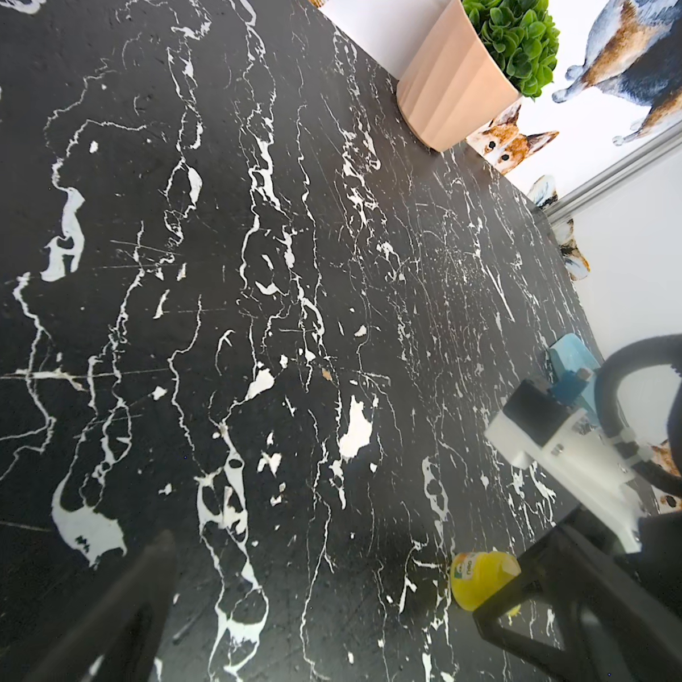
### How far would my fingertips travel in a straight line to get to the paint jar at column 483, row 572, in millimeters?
approx 191 millimeters

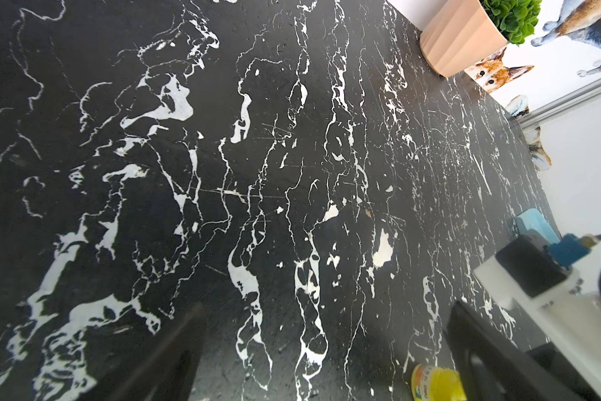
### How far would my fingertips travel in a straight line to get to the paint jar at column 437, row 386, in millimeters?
approx 200 millimeters

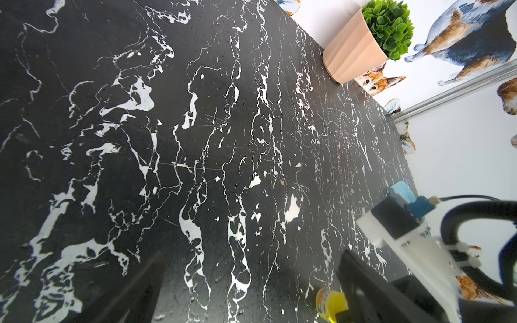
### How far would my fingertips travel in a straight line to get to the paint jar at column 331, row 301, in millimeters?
approx 198 millimeters

